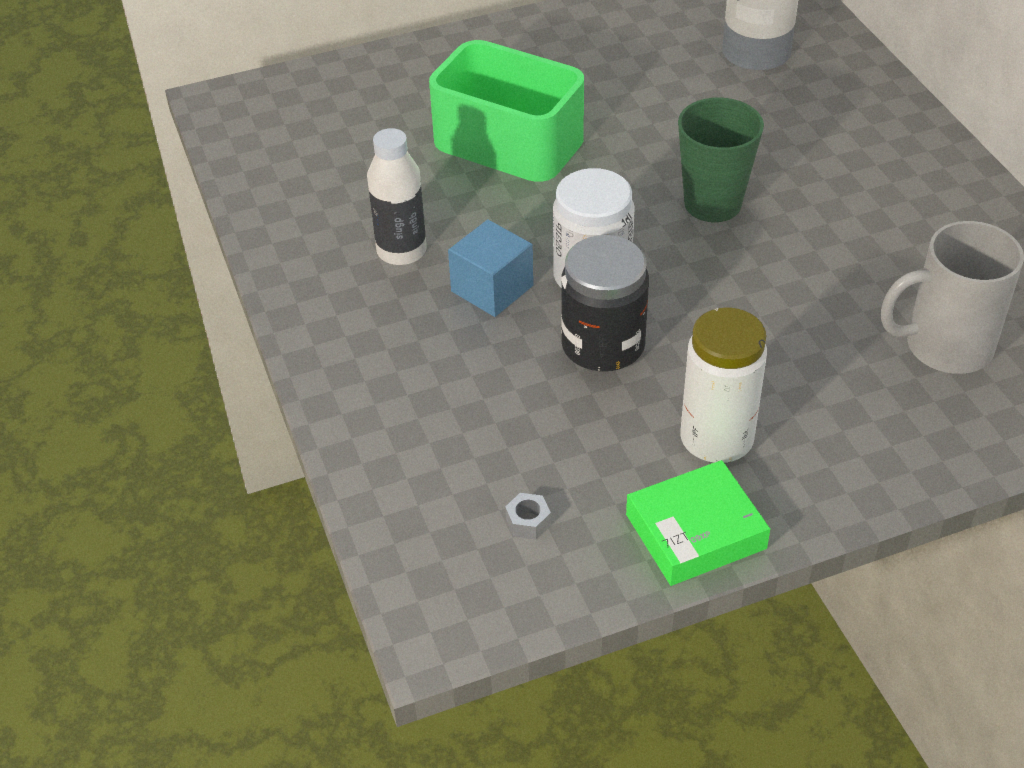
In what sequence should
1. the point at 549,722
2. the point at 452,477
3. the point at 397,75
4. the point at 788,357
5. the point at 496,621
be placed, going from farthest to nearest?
the point at 549,722 > the point at 397,75 > the point at 788,357 > the point at 452,477 > the point at 496,621

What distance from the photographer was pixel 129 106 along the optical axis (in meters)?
3.14

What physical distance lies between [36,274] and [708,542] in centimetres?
199.8

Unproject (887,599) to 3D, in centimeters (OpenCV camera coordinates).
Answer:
(52.0, 29.8, 201.4)

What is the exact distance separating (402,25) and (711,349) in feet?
3.04

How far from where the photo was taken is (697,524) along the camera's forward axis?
1138 millimetres

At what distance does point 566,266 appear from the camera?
1.23 meters

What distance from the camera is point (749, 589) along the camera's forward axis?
113.6cm

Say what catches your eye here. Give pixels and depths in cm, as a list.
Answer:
- cube [491,267]: 130.6 cm
- jar [604,303]: 122.5 cm

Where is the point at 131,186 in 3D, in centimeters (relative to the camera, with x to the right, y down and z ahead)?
(-77.4, -40.2, 295.9)

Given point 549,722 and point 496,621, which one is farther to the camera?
point 549,722

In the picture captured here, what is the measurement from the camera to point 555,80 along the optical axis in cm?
148.8

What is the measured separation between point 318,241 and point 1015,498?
0.68 meters

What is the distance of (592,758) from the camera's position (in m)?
2.06

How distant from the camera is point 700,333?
3.732 ft

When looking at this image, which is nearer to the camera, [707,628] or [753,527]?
[753,527]

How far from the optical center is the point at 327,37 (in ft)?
6.09

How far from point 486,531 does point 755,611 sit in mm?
1145
